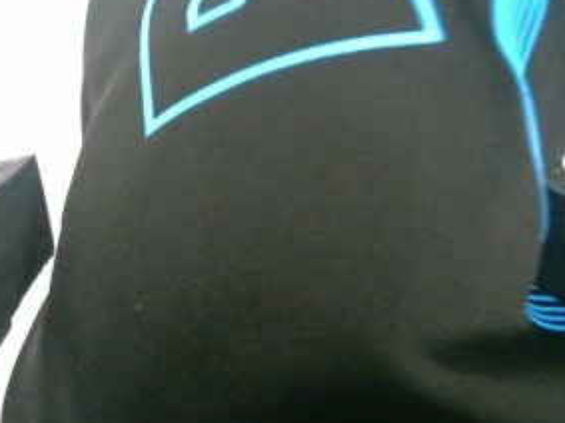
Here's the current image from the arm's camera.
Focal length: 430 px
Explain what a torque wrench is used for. It is used to tighten a bolt or nut to a set torque.
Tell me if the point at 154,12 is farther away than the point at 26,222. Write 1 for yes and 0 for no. 0
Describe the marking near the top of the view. Bright blue angular outlines
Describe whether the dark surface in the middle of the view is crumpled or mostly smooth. It is mostly smooth.
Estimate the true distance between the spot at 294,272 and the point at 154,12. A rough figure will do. Looks like 0.04m.
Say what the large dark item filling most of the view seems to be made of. It seems to be made of soft fabric.
